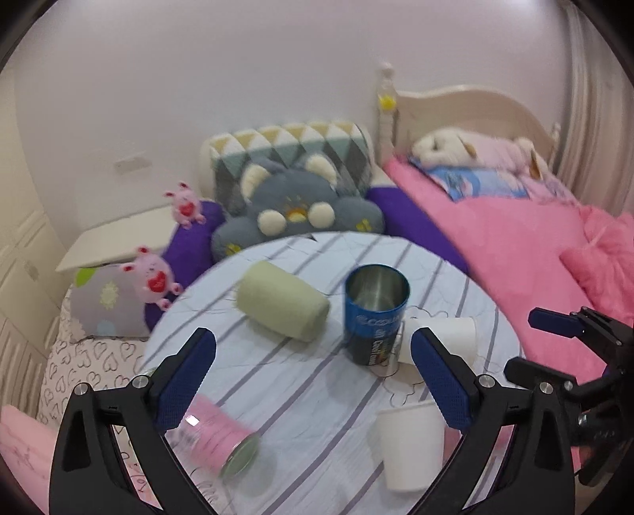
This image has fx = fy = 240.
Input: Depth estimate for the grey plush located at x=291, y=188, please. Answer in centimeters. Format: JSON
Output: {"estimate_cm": 84.7}
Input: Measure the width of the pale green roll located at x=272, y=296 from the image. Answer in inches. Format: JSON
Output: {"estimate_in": 2.9}
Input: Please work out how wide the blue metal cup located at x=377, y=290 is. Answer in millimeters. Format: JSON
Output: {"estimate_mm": 56}
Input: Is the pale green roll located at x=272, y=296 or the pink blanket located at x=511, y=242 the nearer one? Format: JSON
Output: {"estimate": "pale green roll"}
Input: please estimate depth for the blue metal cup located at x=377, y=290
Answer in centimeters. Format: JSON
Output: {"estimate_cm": 24.8}
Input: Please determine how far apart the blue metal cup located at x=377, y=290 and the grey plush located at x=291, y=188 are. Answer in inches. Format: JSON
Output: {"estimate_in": 26.8}
